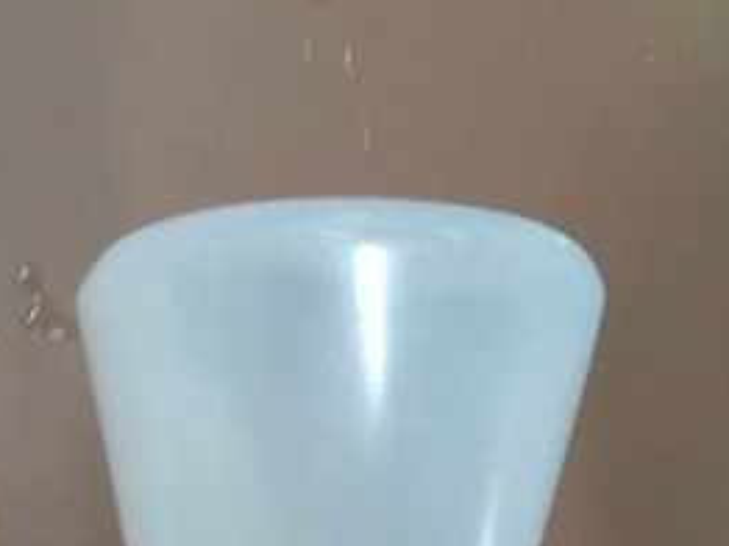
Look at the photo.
I'd like the distance from the camera to the point at <1, 182>.
[A] 2165 mm
[B] 675 mm
[C] 377 mm
[D] 1209 mm
=> [C] 377 mm
Which of these is closer to the viewer: the point at <45, 274> or the sauce located at <343, 497>?
[A] the sauce located at <343, 497>
[B] the point at <45, 274>
=> [A] the sauce located at <343, 497>
Guess how far the point at <708, 193> is from the lens.
[A] 319 mm
[B] 195 mm
[C] 120 mm
[D] 522 mm
=> [D] 522 mm
Identify the one closer to the camera: the point at <276, 110> or the point at <702, 288>.
[A] the point at <276, 110>
[B] the point at <702, 288>
=> [A] the point at <276, 110>
